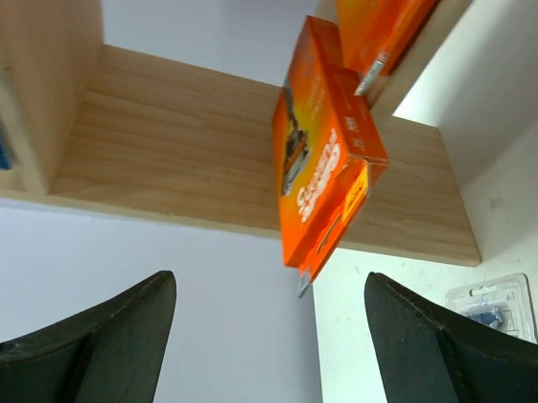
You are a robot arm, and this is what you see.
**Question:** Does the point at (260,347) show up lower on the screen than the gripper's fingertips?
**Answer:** yes

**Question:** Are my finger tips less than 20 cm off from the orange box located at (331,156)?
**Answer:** yes

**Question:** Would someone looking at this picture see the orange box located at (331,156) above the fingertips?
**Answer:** yes

